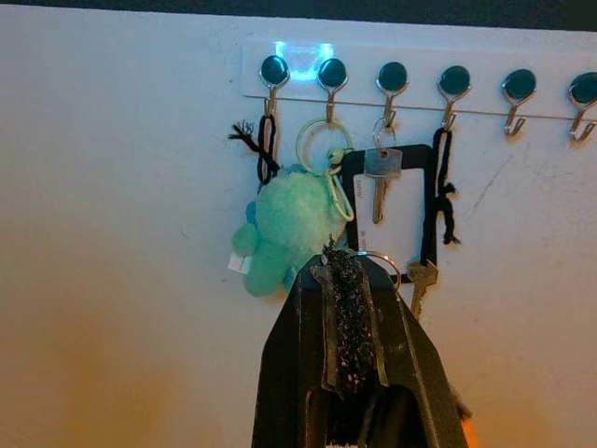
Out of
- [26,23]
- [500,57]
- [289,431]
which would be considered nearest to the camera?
[289,431]

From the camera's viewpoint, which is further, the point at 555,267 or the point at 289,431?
the point at 555,267

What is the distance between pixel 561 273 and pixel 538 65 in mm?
139

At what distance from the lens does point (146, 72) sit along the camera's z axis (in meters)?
0.255

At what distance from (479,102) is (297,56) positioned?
0.122m

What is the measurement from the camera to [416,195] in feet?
0.825

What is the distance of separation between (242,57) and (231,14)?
28 millimetres

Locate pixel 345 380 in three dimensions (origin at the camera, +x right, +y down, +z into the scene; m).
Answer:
(0.009, 0.029, 0.067)

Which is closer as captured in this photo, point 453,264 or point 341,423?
point 341,423

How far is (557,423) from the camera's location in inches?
10.77

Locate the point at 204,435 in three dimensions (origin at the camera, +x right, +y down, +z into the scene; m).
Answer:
(-0.079, 0.183, 0.311)

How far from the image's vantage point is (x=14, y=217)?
291mm

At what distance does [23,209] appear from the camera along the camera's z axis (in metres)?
0.289

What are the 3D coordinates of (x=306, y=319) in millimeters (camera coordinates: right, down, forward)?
(2, 21, 79)

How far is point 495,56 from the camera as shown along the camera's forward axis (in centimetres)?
23.1

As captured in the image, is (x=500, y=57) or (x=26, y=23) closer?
(x=500, y=57)

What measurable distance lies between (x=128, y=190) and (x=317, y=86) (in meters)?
0.158

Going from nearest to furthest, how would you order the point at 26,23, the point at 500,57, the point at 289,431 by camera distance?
1. the point at 289,431
2. the point at 500,57
3. the point at 26,23

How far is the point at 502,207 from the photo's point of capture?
24.9cm

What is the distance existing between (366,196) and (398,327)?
18.2 cm

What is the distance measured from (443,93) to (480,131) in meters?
0.035

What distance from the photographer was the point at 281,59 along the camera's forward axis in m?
0.244

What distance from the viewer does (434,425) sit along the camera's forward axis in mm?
62
